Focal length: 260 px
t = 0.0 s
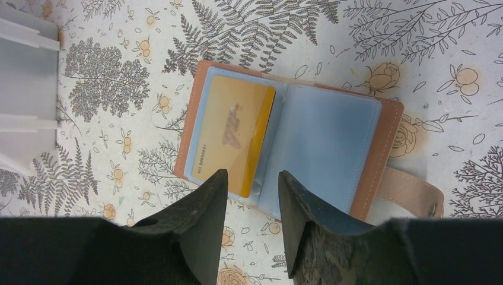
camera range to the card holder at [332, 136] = 6.6 inches
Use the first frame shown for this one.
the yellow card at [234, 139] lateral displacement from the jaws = left 0.6 inches
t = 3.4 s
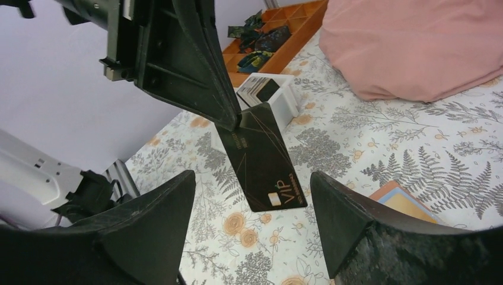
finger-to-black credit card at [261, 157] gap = 1.9 inches
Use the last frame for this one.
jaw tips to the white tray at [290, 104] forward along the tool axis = 11.7 inches
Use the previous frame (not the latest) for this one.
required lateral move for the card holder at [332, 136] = right
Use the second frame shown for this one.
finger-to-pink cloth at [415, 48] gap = 16.2 inches
